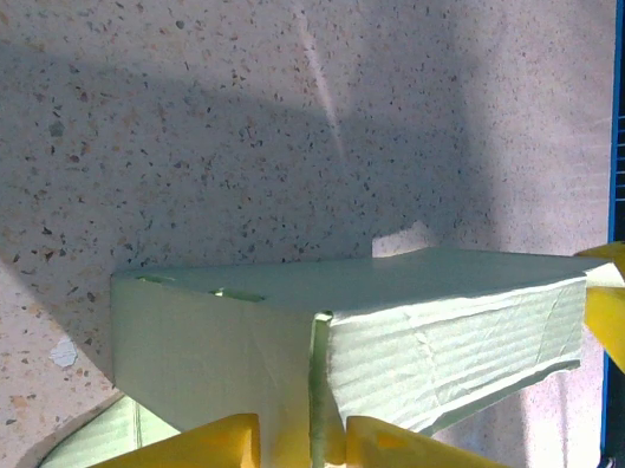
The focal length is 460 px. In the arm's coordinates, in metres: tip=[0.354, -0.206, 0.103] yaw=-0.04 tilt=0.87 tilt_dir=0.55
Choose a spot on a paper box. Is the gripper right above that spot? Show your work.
Paper box: pixel (414, 339)
Going straight down, the gripper lands at: (299, 439)
Offset right in the image ≈ 0.030 m
Offset up in the image ≈ 0.017 m
Image right, in the arm's axes = (cos(yaw), sin(yaw)) = (cos(-0.04), sin(-0.04)) = (0.999, -0.040)
Image up, in the arm's axes = (-sin(yaw), cos(yaw)) = (0.040, 0.999)
Move = offset right × image right + offset up × image up = 0.030 × (0.999, -0.040) + 0.017 × (0.040, 0.999) = (0.031, 0.016) m
New position = tip + move = (0.354, -0.206) + (0.031, 0.016) = (0.385, -0.190) m
Length of the move = √(0.031² + 0.016²) = 0.035 m
Lined up (within 0.02 m)? 0.035 ≥ 0.02, so no
